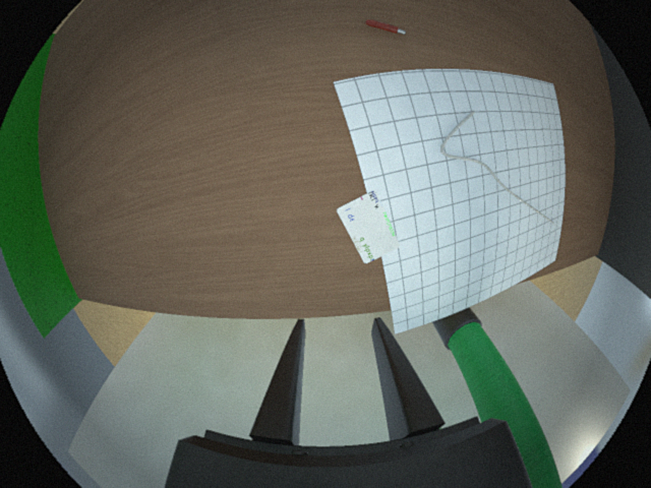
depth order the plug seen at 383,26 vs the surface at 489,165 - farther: The surface at 489,165
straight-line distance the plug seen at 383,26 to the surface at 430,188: 221 mm
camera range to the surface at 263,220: 263 mm
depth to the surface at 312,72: 192 mm
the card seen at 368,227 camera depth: 267 mm
